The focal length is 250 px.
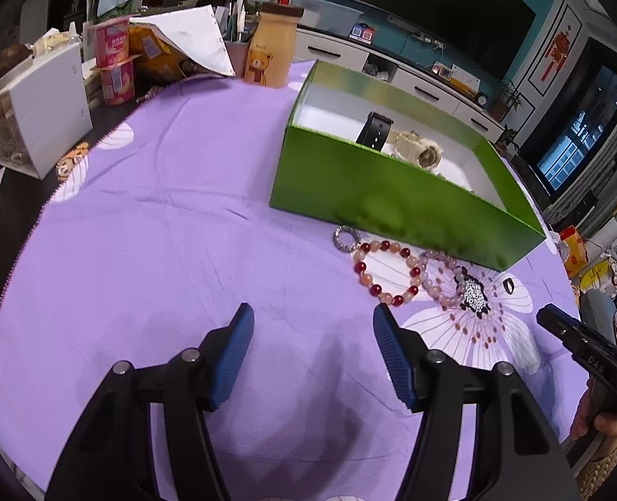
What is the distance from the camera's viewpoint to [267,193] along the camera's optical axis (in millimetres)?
198

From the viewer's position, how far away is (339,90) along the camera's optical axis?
0.279 m

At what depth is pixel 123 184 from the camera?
0.163 metres

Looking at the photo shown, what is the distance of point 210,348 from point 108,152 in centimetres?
23.1

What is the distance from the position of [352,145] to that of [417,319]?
13.3cm

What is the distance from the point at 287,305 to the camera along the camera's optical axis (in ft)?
0.502

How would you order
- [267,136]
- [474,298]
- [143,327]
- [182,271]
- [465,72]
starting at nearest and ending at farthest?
[143,327]
[182,271]
[474,298]
[267,136]
[465,72]

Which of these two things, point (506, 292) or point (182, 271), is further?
point (506, 292)

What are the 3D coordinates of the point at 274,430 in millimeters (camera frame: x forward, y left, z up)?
(110, 19, -99)

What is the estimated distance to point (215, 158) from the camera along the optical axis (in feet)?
0.672

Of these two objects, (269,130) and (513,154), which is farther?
(513,154)

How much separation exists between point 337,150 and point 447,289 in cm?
15.4

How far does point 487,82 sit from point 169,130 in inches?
102.33

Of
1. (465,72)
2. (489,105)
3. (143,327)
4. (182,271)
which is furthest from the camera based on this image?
(489,105)

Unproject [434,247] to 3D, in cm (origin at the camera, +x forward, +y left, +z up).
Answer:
(21.1, -11.7, 0.2)

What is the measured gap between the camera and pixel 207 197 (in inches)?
7.08

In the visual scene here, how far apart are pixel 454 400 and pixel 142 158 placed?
26.8 centimetres

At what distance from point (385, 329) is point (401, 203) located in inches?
4.09

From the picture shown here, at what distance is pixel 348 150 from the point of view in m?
0.141

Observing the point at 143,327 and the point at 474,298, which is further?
the point at 474,298

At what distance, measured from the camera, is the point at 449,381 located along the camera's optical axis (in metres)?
0.061

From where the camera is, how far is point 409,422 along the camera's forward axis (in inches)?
5.00

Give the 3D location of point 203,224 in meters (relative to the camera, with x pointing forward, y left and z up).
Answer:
(0.167, 0.075, 0.018)
